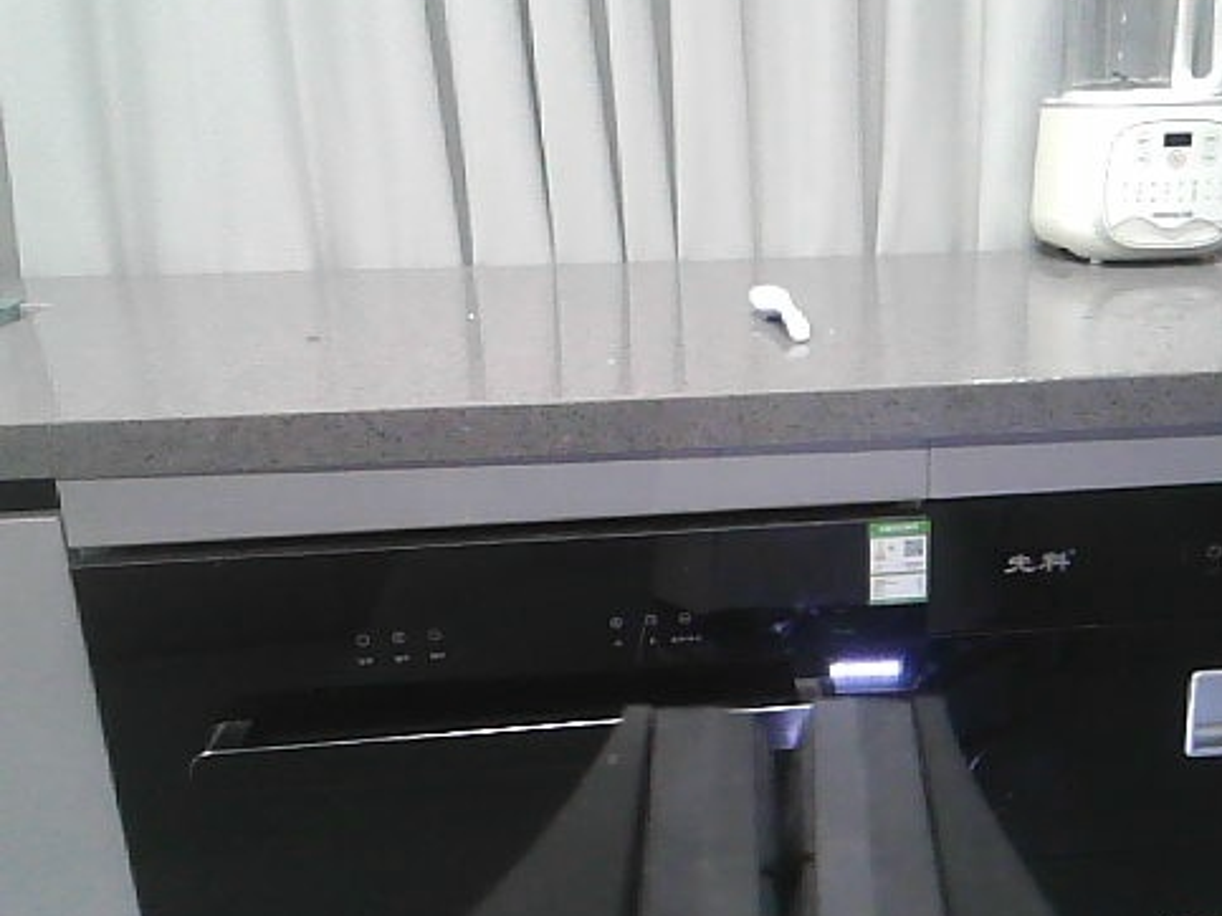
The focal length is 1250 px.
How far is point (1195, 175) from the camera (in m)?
1.30
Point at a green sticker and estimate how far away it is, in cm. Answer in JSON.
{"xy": [899, 555], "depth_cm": 91.9}
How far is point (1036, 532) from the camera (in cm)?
93.0
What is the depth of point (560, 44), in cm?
137.7
